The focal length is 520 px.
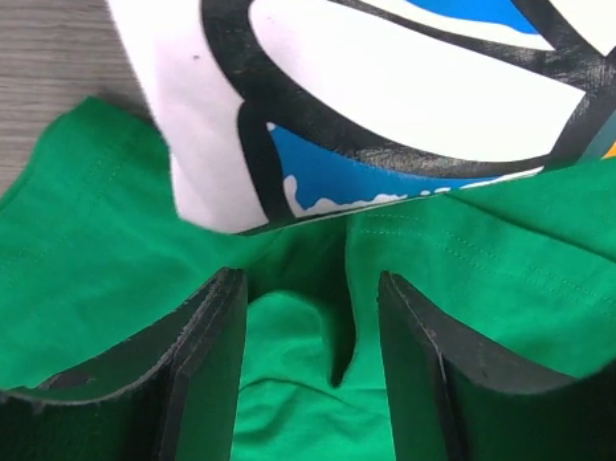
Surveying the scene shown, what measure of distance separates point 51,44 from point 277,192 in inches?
4.62

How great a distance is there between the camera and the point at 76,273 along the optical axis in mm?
199

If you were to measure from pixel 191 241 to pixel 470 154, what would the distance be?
4.44 inches

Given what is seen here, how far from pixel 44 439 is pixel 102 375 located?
2.9cm

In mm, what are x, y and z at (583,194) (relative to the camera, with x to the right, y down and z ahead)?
(114, -15, 210)

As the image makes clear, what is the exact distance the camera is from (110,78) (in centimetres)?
18.2

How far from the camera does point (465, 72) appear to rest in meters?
0.11

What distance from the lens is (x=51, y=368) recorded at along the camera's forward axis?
209 mm

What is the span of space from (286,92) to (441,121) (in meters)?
0.03

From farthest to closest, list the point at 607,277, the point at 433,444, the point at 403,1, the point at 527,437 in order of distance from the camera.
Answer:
the point at 607,277
the point at 403,1
the point at 433,444
the point at 527,437

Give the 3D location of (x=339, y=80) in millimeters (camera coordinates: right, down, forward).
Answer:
(6, -30, 103)

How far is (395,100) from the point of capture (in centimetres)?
10.7

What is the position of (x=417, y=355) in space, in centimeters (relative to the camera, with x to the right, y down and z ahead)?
(1.9, 2.2, 9.0)

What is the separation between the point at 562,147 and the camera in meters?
0.12

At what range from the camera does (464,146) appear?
112mm

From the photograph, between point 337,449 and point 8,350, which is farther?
point 337,449

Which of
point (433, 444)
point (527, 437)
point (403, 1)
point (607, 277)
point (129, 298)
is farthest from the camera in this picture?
point (607, 277)

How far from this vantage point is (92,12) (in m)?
0.17

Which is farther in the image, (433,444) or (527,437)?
(433,444)

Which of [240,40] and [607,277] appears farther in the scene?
[607,277]

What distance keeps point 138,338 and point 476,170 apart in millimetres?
78

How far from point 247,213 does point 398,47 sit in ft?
0.15

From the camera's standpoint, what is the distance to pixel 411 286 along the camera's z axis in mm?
124
